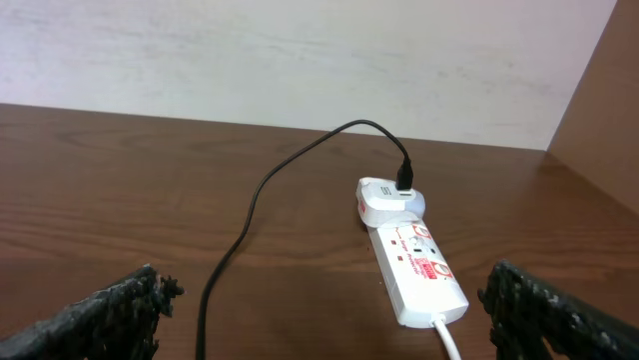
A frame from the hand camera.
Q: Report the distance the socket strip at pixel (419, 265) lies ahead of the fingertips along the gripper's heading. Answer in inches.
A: 6.9 in
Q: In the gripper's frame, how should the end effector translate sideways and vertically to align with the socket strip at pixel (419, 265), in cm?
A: right 9.8 cm and down 13.3 cm
